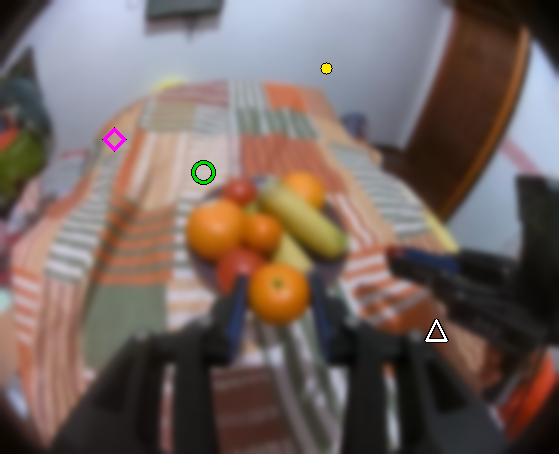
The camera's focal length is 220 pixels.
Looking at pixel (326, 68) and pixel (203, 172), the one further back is pixel (326, 68).
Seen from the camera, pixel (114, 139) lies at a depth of 336 millimeters.
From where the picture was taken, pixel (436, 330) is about 194 millimeters away.
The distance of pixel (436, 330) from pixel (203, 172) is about 402 millimeters.
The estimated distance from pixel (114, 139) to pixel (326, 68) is 1364 millimeters.
